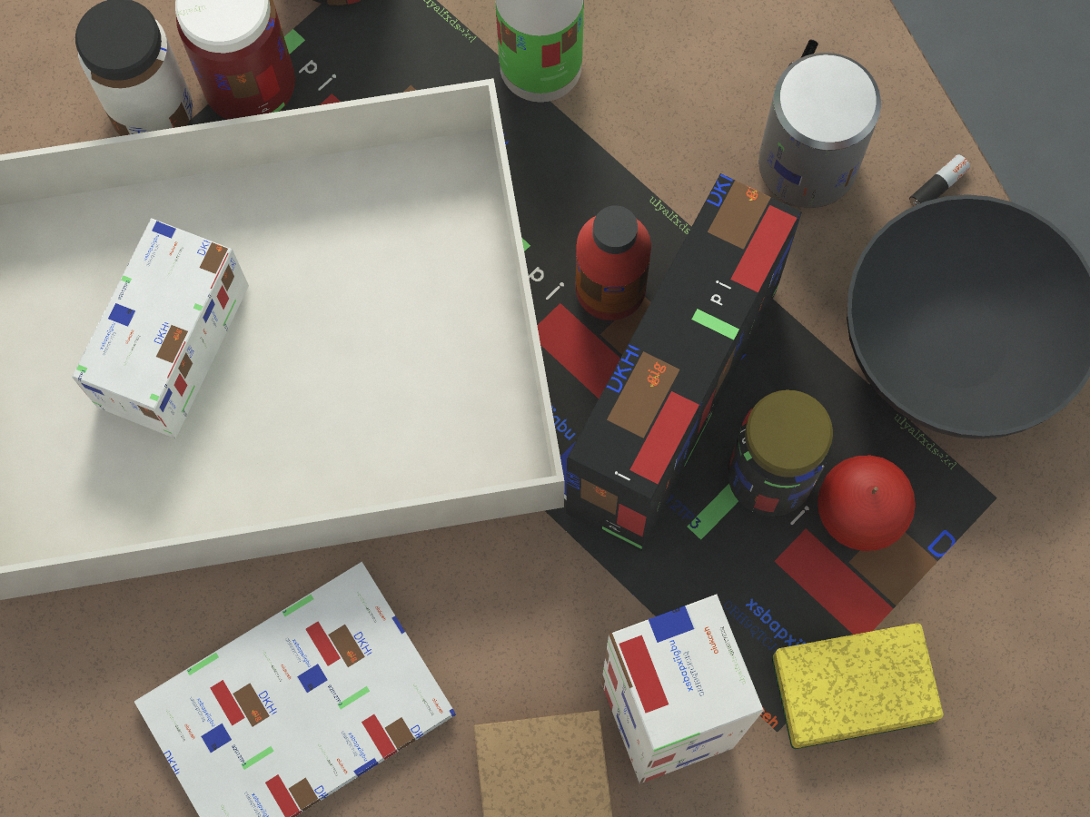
Find the depth of the book at pixel (296, 704).
A) 78 centimetres
B) 126 centimetres
Answer: B) 126 centimetres
What's the camera's distance to the sponge at pixel (857, 685)?
A) 489 centimetres
B) 63 centimetres
C) 247 centimetres
D) 125 centimetres
Answer: D) 125 centimetres
distance camera the box at pixel (678, 362)
A) 231 centimetres
B) 118 centimetres
C) 61 centimetres
Answer: B) 118 centimetres
what depth is the bottle at pixel (612, 263) at
A) 75 centimetres
B) 126 centimetres
C) 44 centimetres
Answer: B) 126 centimetres
Along the viewing direction, how far away is the spot at pixel (440, 487)?
A) 19 centimetres
B) 131 centimetres
C) 69 centimetres
D) 36 centimetres
Answer: B) 131 centimetres
